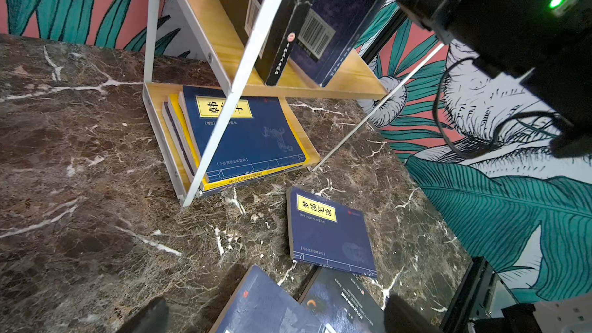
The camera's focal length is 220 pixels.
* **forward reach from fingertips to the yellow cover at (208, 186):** 19.8 cm
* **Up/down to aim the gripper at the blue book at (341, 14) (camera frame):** up
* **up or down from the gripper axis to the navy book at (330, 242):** down
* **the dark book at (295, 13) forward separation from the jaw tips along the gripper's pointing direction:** 12.3 cm
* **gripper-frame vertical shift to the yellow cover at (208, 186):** down: 4.8 cm
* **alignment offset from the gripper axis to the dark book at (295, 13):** right: 1.7 cm, up: 11.7 cm
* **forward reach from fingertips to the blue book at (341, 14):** 16.5 cm
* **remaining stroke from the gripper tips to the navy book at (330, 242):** 24.2 cm
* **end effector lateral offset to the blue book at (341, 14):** right: 6.0 cm
